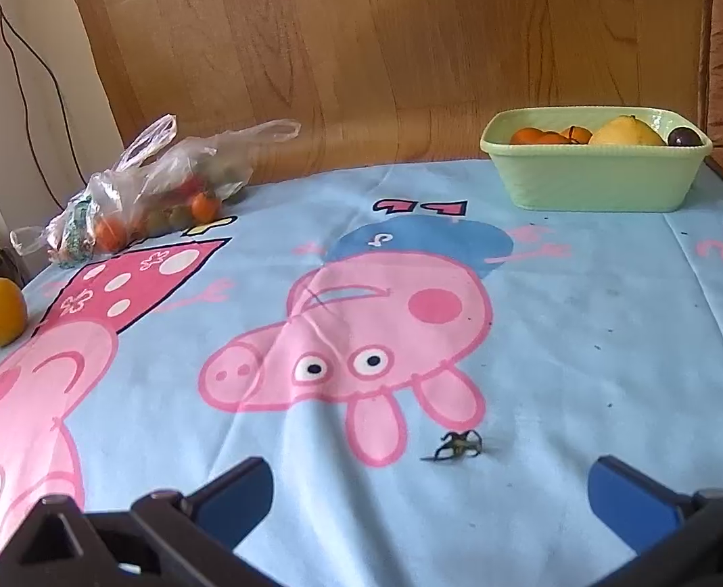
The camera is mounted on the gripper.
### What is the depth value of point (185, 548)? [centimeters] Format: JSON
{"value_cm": 7.2}

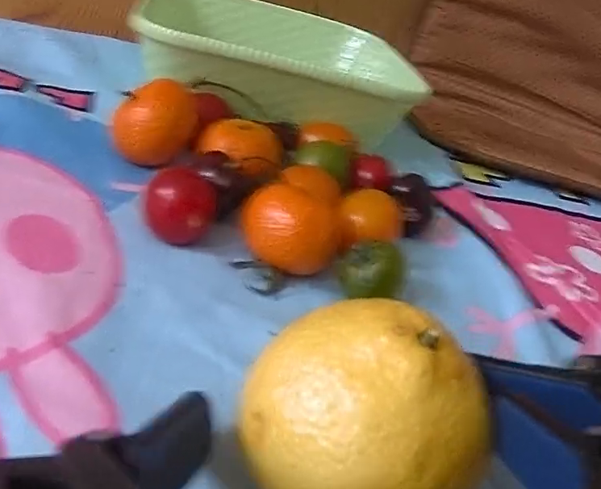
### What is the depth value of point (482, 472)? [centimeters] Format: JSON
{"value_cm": 13.1}

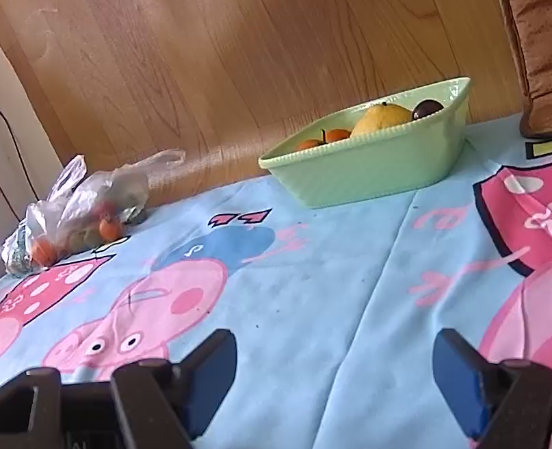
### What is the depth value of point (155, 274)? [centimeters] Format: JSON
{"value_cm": 43.4}

